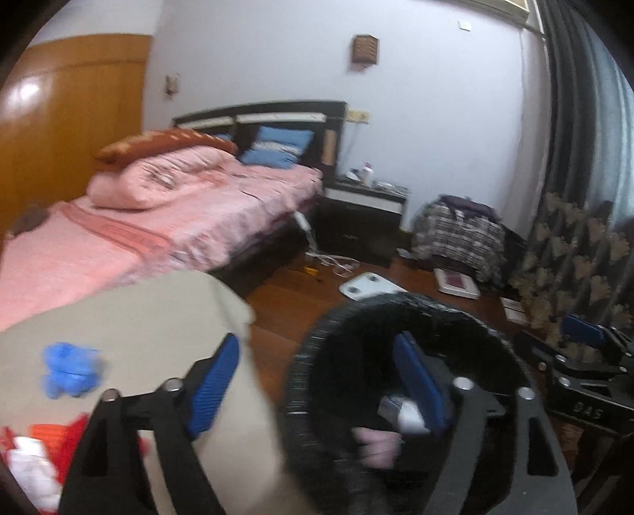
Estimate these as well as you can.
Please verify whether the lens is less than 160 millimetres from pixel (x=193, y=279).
No.
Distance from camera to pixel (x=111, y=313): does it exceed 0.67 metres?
No.
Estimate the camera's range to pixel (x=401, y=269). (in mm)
1509 millimetres.
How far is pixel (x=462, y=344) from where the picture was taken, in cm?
33.1 centimetres.
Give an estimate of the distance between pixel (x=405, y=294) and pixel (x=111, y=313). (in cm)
46.7 centimetres.
